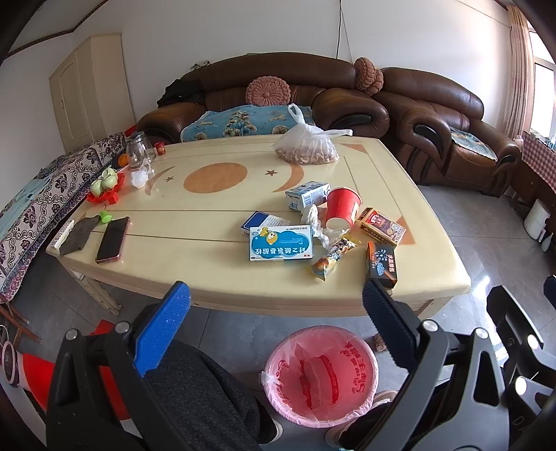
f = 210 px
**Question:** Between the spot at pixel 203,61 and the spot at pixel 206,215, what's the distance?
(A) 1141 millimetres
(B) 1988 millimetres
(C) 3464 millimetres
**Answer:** (B) 1988 millimetres

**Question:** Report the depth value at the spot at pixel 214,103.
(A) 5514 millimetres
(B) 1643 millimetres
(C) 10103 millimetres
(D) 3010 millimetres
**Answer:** (B) 1643 millimetres

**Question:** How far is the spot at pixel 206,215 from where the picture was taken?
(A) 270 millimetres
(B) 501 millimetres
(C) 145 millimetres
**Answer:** (B) 501 millimetres

